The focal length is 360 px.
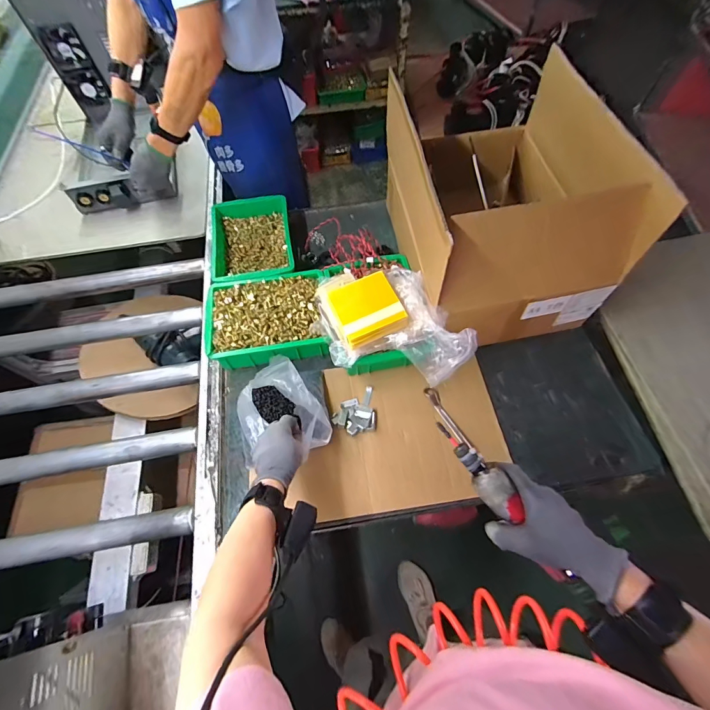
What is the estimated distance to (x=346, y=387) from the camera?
2.370 ft

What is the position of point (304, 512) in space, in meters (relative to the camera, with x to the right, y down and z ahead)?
(-0.068, 0.213, 0.490)

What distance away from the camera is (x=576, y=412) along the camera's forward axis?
2.232 feet

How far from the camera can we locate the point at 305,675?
3.670 ft

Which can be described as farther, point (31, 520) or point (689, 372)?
point (31, 520)

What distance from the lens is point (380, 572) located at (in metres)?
1.26

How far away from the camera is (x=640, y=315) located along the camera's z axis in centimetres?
79.5

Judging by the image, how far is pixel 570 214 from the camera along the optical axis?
0.52 meters

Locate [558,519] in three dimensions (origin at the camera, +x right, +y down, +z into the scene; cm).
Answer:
(22.6, 18.3, 40.2)

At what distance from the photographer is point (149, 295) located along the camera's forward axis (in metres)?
1.18

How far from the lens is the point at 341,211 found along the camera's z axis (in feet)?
3.14

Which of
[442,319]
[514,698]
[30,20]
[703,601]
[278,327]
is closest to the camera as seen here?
[514,698]

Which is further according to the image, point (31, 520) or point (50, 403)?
point (31, 520)

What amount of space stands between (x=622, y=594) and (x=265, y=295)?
0.68 m

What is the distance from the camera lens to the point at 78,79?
3.583ft

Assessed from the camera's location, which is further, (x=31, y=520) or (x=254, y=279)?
(x=31, y=520)

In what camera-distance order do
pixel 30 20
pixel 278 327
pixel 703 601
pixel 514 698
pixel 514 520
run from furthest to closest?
pixel 703 601 > pixel 30 20 > pixel 278 327 > pixel 514 520 > pixel 514 698

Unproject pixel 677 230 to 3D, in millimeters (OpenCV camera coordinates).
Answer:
(1797, -696, 2021)

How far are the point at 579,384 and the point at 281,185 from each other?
34.59 inches

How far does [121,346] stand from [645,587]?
3.915 feet

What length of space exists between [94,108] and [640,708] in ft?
5.59

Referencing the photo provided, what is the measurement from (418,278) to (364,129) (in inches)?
71.00

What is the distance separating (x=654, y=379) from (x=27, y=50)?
2263mm
